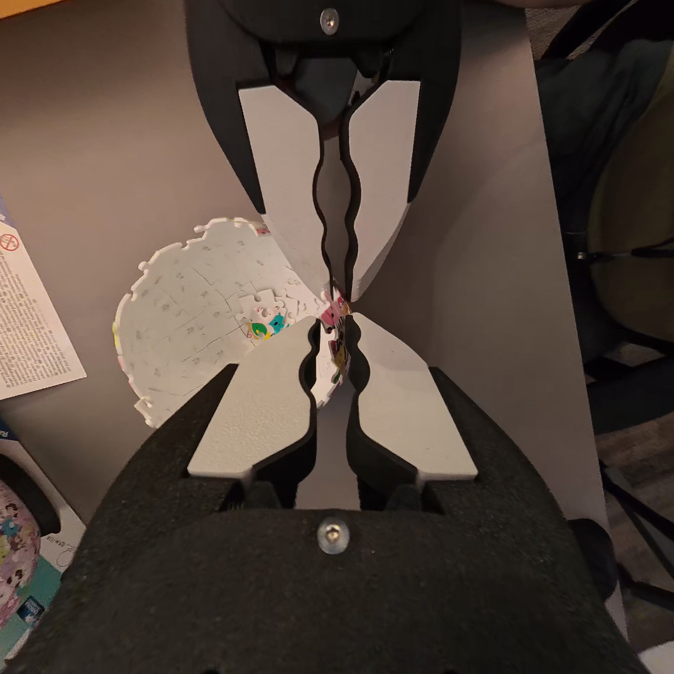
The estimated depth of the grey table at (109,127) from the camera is 20 cm.
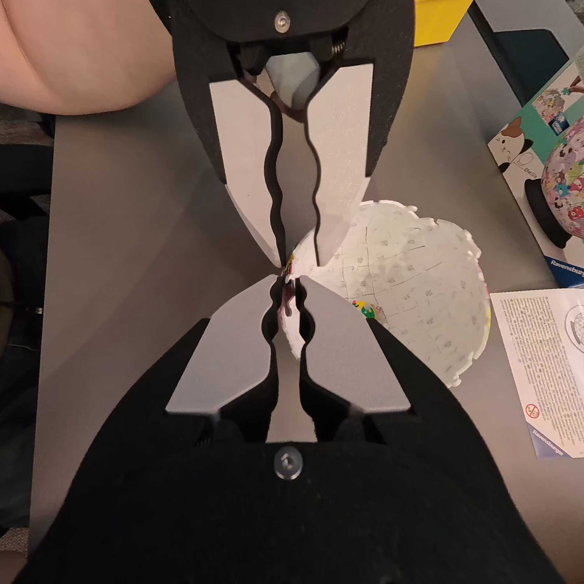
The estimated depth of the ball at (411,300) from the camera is 19 cm.
